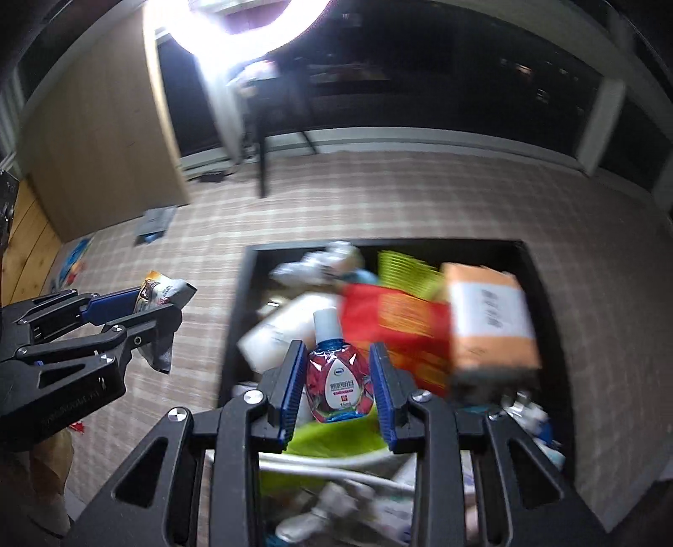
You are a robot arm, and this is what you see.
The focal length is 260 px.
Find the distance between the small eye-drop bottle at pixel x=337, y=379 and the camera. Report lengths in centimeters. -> 10.9 cm.
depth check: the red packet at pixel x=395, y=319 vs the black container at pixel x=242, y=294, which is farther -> The black container.
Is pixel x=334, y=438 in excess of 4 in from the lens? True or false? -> True.
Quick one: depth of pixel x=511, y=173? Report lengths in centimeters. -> 38.9 cm.
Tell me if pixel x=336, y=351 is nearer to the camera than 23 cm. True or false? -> True.
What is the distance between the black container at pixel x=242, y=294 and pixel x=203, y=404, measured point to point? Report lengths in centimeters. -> 12.2 cm.
